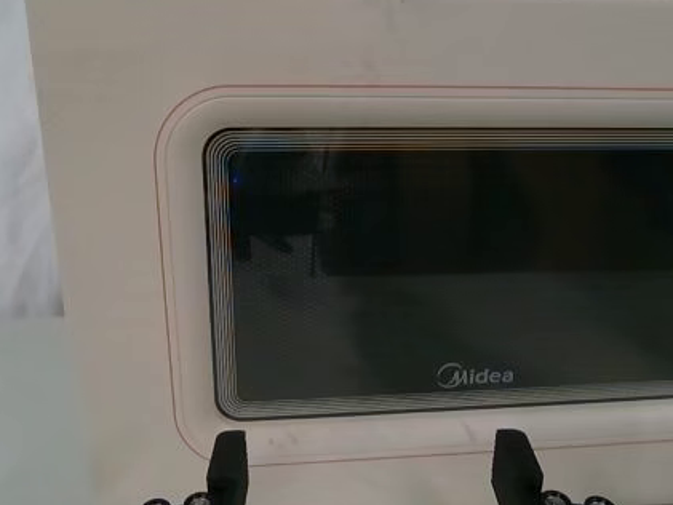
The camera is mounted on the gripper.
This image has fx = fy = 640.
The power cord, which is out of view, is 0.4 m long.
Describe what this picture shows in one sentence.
A close view of the front of a pale microwave with a dark, rounded window marked Midea, with two black gripper fingers at the bottom edge.
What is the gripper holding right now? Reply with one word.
Nothing
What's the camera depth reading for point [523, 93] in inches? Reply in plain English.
Point [523, 93] lies at roughly 9.1 inches from the camera.
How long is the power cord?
0.4 m
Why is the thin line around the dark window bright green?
The thin line around the window is not green; it is reddish.
